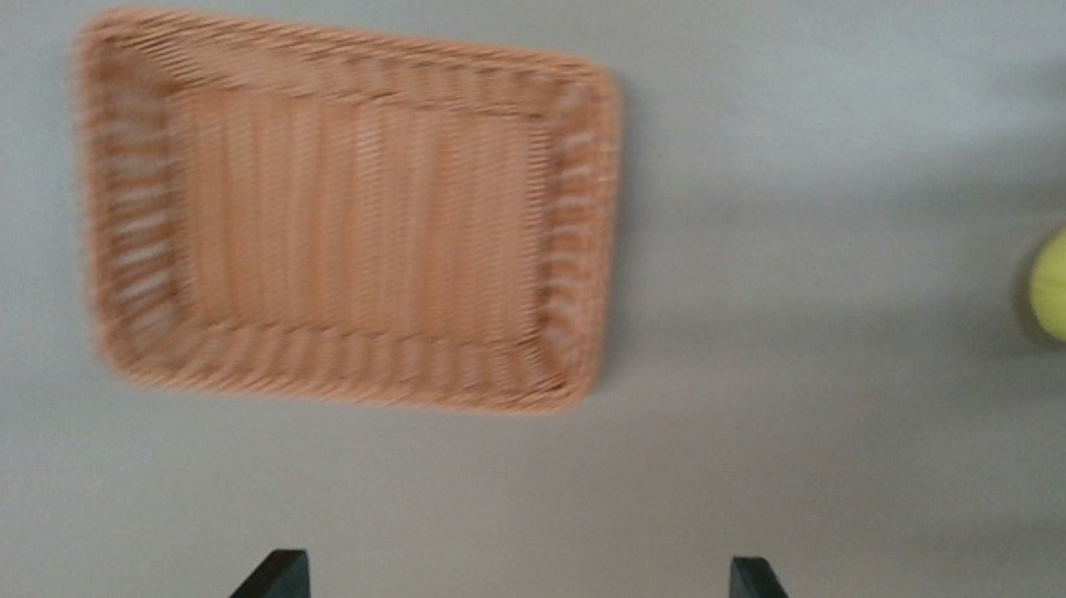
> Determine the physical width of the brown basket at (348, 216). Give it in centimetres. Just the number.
24.4
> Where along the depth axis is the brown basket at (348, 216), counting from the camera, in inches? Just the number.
20.8
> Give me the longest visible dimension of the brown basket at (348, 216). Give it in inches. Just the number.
13.5
